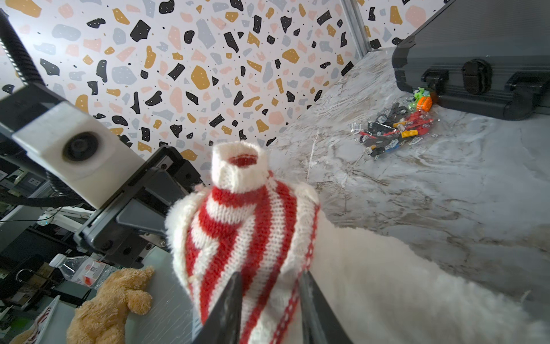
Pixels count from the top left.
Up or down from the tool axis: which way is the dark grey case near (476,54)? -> Up.
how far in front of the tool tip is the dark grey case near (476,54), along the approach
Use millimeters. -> 254 millimeters.
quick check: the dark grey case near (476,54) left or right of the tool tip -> Right.
